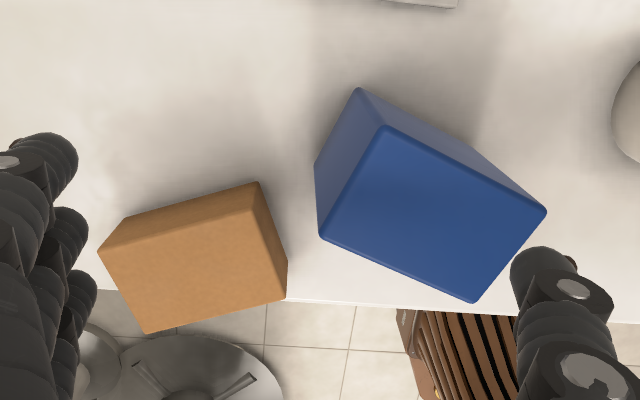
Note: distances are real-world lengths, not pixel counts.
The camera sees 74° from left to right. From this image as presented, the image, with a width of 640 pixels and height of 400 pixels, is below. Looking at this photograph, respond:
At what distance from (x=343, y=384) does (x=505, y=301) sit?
1397 mm

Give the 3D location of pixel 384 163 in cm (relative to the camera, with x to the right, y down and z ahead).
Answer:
(3.6, -2.0, 23.9)

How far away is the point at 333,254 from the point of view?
41.3cm

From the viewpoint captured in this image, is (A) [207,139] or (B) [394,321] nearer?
(A) [207,139]

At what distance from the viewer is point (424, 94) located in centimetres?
35.3

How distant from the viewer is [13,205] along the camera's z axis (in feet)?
0.27

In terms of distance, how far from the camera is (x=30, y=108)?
346 millimetres

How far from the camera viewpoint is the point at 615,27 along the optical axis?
337 mm

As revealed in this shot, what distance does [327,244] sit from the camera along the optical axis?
40.9cm

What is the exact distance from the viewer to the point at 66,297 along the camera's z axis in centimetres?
11.2

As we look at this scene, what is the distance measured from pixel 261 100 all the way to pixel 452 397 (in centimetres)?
97.1

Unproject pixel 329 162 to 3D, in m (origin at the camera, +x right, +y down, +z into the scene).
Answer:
(0.007, -0.028, 0.312)

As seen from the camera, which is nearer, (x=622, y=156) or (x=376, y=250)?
(x=376, y=250)

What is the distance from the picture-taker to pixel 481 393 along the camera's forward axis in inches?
37.45

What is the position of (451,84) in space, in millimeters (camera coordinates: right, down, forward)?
(108, -95, 351)

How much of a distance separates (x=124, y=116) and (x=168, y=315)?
0.559 feet

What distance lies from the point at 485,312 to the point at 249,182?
28.3cm

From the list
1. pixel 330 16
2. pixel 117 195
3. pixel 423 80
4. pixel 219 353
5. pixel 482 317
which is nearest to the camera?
pixel 330 16

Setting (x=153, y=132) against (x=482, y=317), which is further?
(x=482, y=317)

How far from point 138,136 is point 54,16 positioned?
0.10 metres

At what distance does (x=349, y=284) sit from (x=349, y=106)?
185mm

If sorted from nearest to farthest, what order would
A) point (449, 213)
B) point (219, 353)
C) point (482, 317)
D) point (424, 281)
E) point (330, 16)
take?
1. point (449, 213)
2. point (424, 281)
3. point (330, 16)
4. point (482, 317)
5. point (219, 353)

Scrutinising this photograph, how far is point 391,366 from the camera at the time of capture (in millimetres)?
1661
